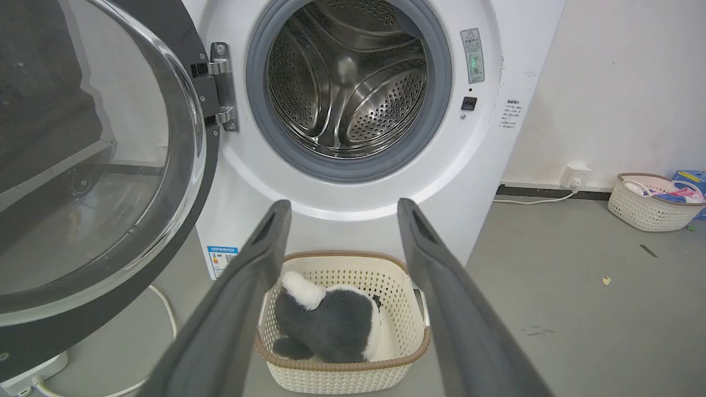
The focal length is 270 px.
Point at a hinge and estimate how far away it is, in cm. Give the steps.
Position in the image: (222, 64)
Opposite edges: (216, 41), (227, 131)
Apparent span = √((227 - 216)² + (131 - 41)²) = 91 px
Actual span ≈ 13.9 cm
Depth = focal length × actual span / apparent span = 270 × 13.9 / 91 = 41.2 cm
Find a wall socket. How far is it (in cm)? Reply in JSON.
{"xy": [577, 171], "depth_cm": 106.3}
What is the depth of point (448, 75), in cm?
42.6
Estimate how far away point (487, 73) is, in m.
0.42
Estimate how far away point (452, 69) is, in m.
0.43
